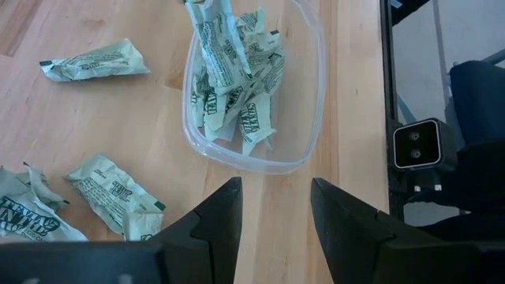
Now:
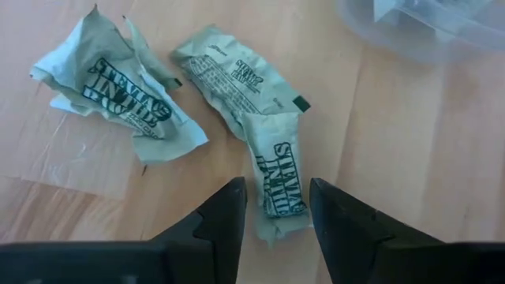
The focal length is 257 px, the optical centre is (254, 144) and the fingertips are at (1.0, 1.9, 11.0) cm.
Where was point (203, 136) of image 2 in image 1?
[85, 237]
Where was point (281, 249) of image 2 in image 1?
out of view
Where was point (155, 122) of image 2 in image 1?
[46, 232]
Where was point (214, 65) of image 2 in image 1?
[96, 186]
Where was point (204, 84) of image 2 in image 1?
[89, 198]
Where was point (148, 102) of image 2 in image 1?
[41, 220]
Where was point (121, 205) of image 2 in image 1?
out of view
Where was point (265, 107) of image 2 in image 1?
[134, 210]
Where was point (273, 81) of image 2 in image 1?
[139, 193]
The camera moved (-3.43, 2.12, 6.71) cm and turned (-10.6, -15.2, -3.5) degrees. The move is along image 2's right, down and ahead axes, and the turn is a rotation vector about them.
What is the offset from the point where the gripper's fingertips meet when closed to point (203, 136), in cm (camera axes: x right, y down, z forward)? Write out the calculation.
Match in image 1: (85, 237)
Lens distortion: small
Corrected for the turn = (85, 237) rotated by (10.6, 15.2, 3.5) degrees = (172, 171)
Disparity in y = 171 - 136 = 35 px
Pixels from centre = 171 - 144 = 27 px
Depth = (focal length * move down - pixels from centre * move ahead) / disparity = (257 * 2.12 - 27 * 6.71) / 35 = (544.84 - 181.17) / 35 = 363.67 / 35 = 10.4 cm
Right of the camera = (x - centre x) * depth / focal length = (203 - 254) * 10.4 / 257 = -2.1 cm
Down from the camera = (y - centre y) * depth / focal length = (136 - 144) * 10.4 / 257 = -0.3 cm
From the fingertips = (right, down, depth) - fingertips = (-2.1, -0.3, 10.4) - (1.0, 1.9, 11.0) = (-3.1, -2.2, -0.6) cm
Between the fingers? no
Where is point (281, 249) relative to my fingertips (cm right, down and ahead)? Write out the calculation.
Match in image 1: out of view, so can't triangulate
Depth ≈ 11.1 cm
Right of the camera = (x - centre x) * depth / focal length = (281 - 254) * 11.1 / 257 = 1.2 cm
Down from the camera = (y - centre y) * depth / focal length = (249 - 144) * 11.1 / 257 = 4.5 cm
From the fingertips = (right, down, depth) - fingertips = (1.2, 4.5, 11.1) - (1.0, 1.9, 11.0) = (0.2, 2.6, 0.1) cm
Between the fingers? no
